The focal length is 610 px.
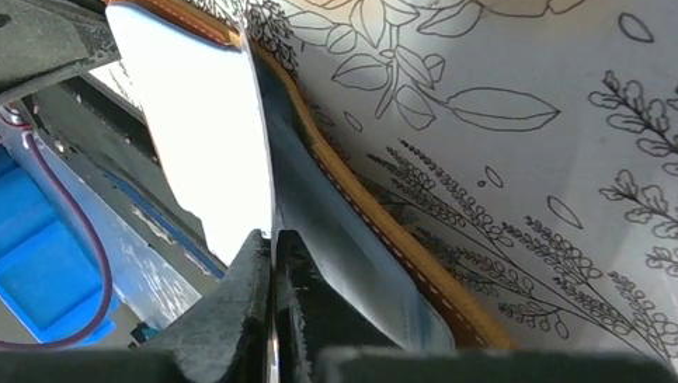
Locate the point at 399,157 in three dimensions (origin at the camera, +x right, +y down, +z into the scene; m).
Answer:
(0.012, -0.007, 0.129)

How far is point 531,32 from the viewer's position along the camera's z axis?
86mm

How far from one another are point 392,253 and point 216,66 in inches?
2.44

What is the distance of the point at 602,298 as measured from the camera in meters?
0.111

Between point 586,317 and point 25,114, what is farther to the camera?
point 25,114

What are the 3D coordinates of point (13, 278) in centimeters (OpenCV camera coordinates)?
(-40.1, 10.8, 71.4)

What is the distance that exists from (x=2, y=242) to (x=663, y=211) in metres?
0.766

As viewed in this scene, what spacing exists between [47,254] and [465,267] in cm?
72.3

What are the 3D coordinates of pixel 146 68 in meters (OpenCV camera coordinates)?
(-0.058, -0.037, 0.176)

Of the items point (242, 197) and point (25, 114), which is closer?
point (242, 197)

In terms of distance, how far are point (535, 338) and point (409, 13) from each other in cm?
7.6

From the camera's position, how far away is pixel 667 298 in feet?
0.329

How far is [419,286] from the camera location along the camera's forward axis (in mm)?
137

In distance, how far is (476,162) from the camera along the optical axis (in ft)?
0.368

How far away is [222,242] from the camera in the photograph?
0.224 metres

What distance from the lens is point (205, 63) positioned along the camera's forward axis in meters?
0.151

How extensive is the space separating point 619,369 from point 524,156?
7.0cm

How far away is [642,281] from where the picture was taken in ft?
0.334

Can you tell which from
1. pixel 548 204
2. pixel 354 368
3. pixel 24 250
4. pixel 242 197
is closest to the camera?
pixel 354 368

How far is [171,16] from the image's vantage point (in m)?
0.156

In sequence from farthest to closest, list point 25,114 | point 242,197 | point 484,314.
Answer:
point 25,114, point 242,197, point 484,314

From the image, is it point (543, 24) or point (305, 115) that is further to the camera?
point (305, 115)
